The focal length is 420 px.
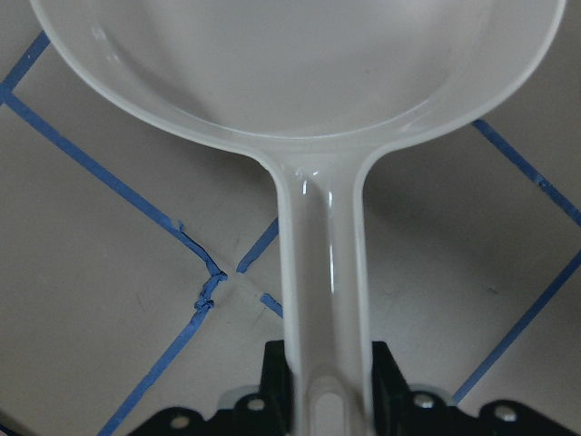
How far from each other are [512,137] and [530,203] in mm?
63

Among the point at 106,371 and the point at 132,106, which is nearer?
the point at 132,106

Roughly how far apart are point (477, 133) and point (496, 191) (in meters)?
0.054

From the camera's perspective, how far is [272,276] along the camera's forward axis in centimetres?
37.1

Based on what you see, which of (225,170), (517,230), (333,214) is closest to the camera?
(333,214)

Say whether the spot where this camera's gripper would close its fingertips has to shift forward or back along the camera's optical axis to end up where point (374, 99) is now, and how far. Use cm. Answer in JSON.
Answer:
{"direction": "forward", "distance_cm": 5.1}

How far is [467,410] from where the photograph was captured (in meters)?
0.401

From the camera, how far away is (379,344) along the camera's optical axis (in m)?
0.153

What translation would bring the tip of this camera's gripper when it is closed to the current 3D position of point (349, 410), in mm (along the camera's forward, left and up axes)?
(-25, -6, -4)

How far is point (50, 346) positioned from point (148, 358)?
83 millimetres

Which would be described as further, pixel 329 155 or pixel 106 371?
pixel 106 371

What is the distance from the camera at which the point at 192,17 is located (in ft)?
0.670

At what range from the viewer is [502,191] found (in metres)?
0.378

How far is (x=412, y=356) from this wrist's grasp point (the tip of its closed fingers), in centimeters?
25.9

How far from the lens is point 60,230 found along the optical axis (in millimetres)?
350

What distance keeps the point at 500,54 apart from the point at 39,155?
0.337 meters

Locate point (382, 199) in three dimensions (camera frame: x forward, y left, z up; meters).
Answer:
(0.370, -0.079, 0.018)

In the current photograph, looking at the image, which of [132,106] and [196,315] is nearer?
[132,106]

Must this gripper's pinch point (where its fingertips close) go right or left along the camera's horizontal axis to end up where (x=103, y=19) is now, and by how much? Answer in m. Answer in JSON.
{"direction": "left", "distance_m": 0.097}

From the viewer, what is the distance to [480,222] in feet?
1.247

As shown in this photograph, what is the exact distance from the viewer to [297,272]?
0.472ft

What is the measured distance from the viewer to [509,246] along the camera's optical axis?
385 mm

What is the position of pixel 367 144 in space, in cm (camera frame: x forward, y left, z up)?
(15.4, -2.7, 2.7)

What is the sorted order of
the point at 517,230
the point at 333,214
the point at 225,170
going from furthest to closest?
the point at 517,230 → the point at 225,170 → the point at 333,214

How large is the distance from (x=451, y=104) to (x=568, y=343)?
33.8 cm

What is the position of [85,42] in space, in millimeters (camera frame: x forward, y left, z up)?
(171, 84, 72)

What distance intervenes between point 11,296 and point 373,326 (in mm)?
314
